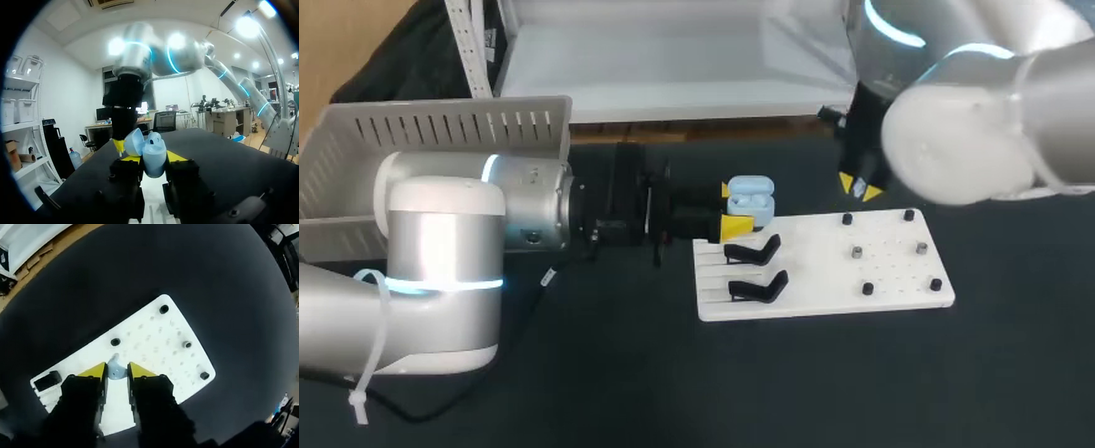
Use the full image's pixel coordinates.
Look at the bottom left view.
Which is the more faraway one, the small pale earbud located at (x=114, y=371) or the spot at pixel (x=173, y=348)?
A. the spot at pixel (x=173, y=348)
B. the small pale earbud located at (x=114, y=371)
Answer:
A
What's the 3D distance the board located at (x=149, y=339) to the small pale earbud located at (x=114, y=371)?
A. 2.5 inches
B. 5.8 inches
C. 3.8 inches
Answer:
C
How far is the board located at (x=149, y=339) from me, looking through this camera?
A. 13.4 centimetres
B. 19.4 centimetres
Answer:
B
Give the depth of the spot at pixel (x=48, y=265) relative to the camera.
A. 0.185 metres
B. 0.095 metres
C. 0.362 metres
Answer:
A
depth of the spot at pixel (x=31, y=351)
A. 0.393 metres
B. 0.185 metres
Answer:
B
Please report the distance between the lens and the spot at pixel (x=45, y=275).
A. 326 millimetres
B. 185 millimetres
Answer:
B
